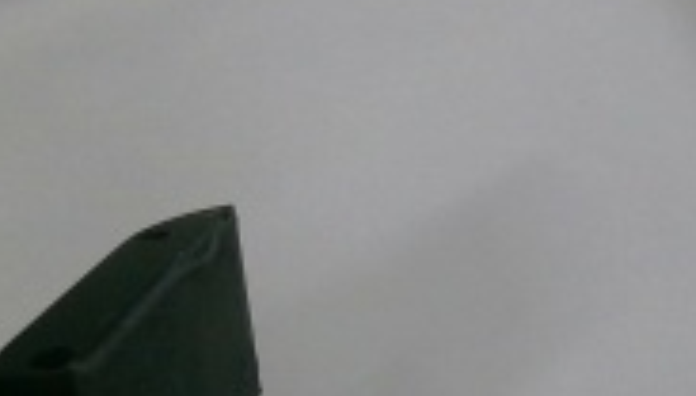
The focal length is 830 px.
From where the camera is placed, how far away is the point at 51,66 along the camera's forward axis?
181 mm

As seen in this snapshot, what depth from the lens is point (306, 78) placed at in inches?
7.52

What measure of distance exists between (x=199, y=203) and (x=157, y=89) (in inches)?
1.09

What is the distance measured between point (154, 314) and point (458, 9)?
14.6cm

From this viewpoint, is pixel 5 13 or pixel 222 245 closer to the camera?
pixel 222 245

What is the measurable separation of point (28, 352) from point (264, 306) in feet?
0.282

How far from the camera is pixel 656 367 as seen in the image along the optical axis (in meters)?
0.170

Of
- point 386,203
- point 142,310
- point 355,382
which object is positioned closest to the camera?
point 142,310

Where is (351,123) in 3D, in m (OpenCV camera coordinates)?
(0.002, -0.016, 0.187)

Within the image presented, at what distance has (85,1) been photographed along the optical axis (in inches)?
7.47

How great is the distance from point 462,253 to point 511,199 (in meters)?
0.019

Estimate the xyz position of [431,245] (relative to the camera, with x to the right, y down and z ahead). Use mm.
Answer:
(18, 10, 175)

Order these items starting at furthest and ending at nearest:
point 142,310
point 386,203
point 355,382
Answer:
1. point 386,203
2. point 355,382
3. point 142,310

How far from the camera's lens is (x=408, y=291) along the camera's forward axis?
16.9cm

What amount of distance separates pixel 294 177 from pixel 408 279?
32mm

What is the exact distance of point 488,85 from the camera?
0.200 metres

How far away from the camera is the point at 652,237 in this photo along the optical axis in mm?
187

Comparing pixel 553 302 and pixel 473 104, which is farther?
pixel 473 104

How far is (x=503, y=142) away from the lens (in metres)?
0.193

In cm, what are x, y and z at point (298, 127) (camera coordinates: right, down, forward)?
(-1.0, -1.5, 18.4)

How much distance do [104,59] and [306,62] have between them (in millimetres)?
41

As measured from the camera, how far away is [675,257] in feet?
0.608

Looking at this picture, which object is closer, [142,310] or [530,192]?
[142,310]
